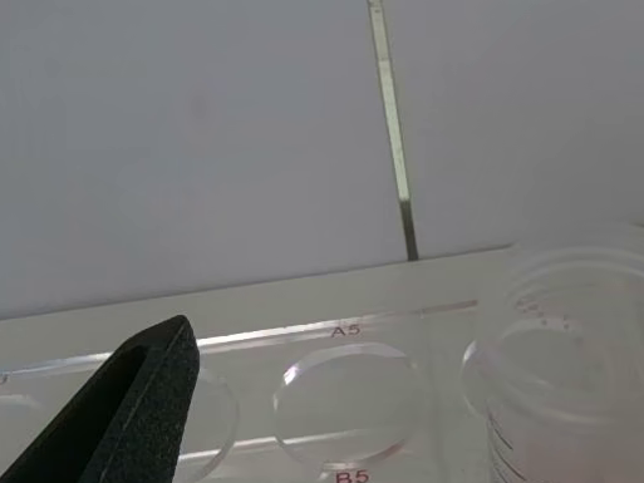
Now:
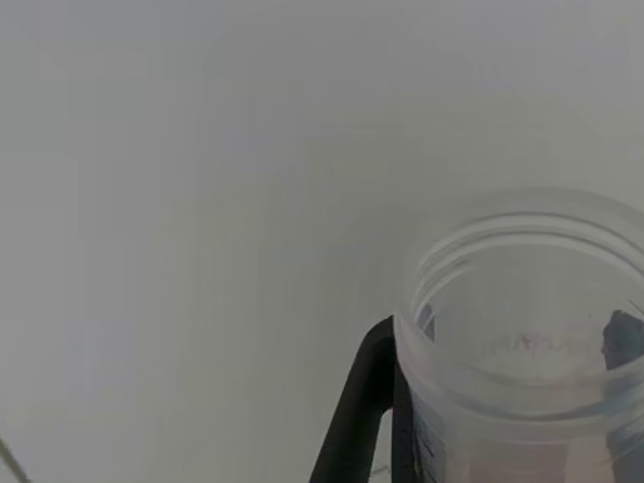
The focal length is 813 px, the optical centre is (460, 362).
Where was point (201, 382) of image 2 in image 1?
out of view
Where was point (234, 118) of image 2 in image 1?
out of view
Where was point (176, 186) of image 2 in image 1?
out of view
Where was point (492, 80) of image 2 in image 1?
out of view
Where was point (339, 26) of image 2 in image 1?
out of view
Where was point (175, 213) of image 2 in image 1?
out of view
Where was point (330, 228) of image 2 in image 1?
out of view
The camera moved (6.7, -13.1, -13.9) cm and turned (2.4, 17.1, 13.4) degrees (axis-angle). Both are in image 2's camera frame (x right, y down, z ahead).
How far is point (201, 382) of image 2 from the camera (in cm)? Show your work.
Match in image 1: out of view, so can't triangulate
Depth by eye: about 35.0 cm
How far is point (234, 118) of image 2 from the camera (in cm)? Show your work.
Match in image 1: out of view, so can't triangulate
Depth by eye: about 27.9 cm
